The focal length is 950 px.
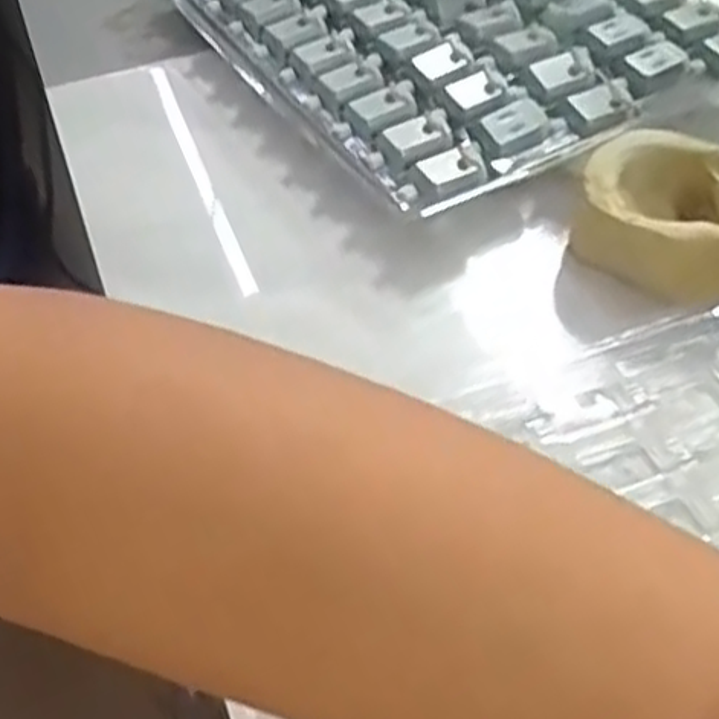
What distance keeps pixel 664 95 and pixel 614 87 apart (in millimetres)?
22

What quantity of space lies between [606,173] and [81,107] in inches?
9.67

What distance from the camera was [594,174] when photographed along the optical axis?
0.365 meters

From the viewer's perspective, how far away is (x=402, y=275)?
1.239 feet

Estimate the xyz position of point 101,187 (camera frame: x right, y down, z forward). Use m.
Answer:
(-0.126, -0.085, 0.448)

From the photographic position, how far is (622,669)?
0.155m

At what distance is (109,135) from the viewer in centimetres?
44.8

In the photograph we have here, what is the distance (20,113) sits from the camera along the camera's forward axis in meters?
0.689

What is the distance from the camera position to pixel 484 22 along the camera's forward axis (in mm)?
433

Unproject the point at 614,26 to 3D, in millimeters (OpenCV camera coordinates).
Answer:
(108, -145, 431)

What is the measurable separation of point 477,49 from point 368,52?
46 mm

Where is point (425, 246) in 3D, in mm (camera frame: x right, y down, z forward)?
(24, -45, 385)

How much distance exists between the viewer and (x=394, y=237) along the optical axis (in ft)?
1.257

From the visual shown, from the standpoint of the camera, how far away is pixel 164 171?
1.456 ft

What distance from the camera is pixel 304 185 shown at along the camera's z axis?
411mm

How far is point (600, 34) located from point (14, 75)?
0.437 m
